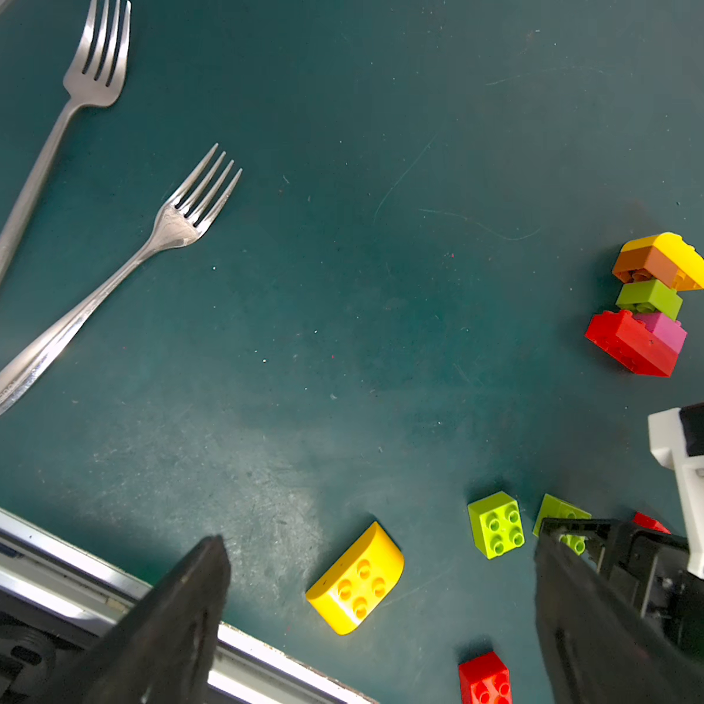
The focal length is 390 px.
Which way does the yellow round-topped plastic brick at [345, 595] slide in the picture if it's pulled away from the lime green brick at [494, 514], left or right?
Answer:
Left
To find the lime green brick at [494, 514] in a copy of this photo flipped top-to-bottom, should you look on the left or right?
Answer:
Right
